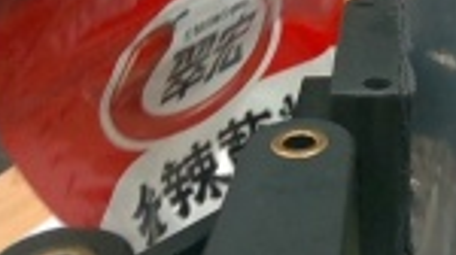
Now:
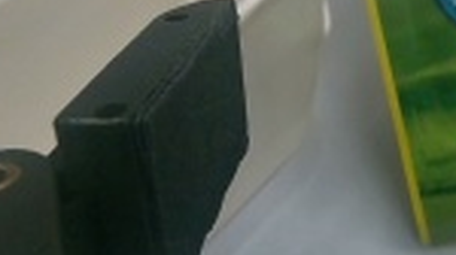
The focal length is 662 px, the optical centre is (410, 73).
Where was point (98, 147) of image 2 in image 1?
on the gripper
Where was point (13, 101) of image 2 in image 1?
out of view
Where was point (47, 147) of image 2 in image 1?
out of view
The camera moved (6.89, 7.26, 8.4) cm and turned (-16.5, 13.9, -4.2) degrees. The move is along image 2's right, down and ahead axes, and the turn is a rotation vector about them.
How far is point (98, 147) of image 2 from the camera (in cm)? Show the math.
Same point in image 1: it moves with the camera, so can't triangulate
Depth by eye ≈ 7.3 cm
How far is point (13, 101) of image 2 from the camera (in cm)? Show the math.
Same point in image 1: out of view, so can't triangulate
Depth by eye ≈ 16.8 cm
